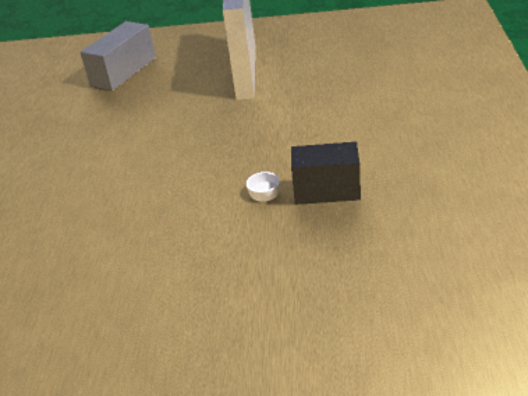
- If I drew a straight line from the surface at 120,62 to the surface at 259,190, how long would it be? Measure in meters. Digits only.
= 0.310
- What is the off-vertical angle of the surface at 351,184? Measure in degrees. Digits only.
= 0
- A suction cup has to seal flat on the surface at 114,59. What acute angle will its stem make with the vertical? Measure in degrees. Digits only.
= 89
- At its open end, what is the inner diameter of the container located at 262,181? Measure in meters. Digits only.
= 0.029
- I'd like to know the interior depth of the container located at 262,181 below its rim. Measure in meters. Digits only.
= 0.010
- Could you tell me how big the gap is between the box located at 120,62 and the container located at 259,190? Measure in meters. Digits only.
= 0.285
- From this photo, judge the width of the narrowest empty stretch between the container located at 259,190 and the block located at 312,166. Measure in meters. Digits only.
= 0.014
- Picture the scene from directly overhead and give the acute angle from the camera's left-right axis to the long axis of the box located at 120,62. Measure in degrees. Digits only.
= 60
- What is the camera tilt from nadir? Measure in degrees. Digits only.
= 52
